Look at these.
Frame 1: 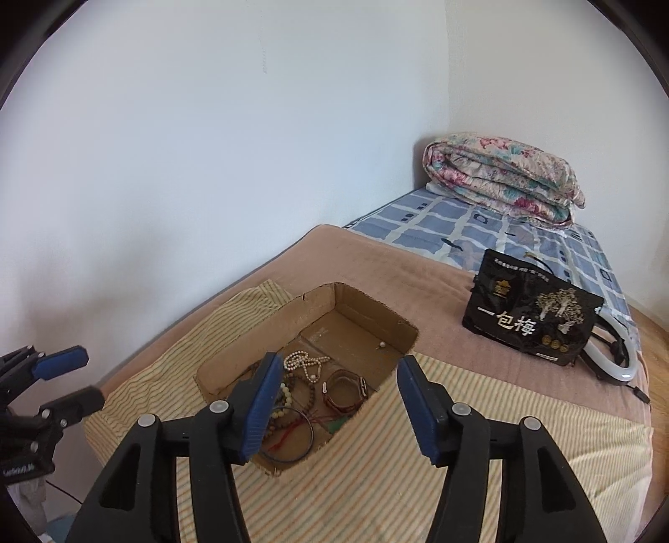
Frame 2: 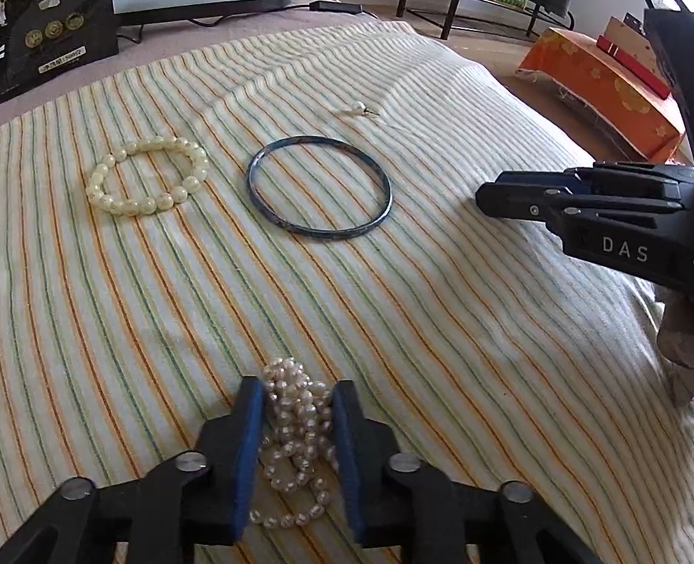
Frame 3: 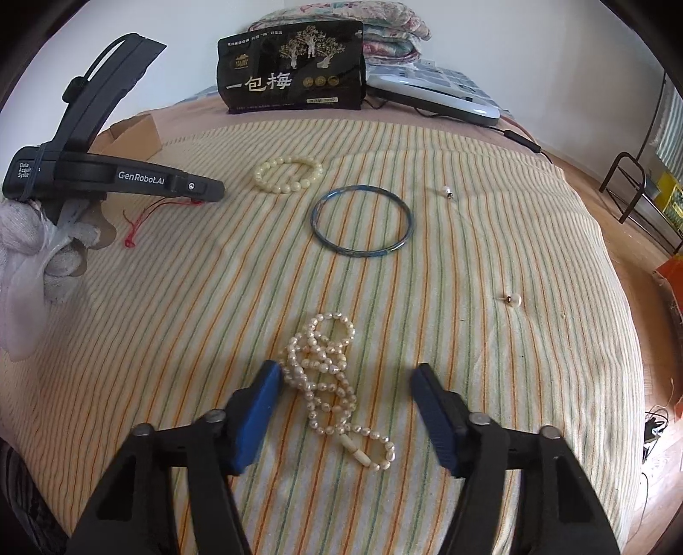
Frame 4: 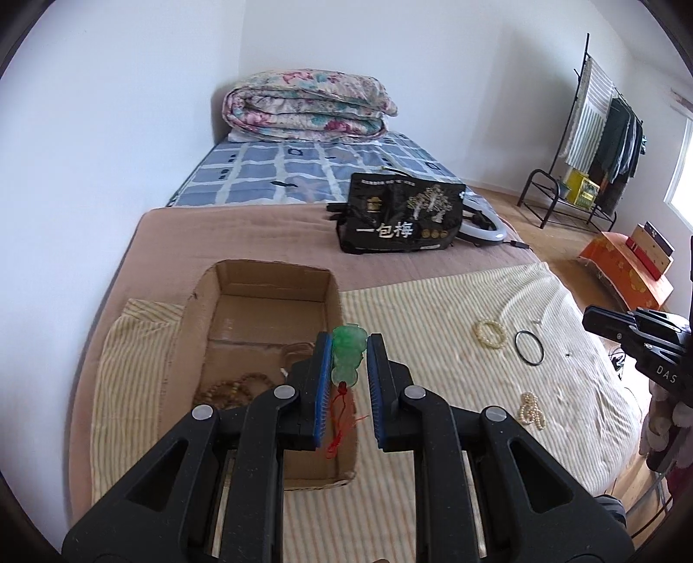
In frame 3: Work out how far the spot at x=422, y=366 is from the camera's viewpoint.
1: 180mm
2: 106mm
2
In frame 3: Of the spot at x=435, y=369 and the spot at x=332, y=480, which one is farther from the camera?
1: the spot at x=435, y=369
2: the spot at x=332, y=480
1
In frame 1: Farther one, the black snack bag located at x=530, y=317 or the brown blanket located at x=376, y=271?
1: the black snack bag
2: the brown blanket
2
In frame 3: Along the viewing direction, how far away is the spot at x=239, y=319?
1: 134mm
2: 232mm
1
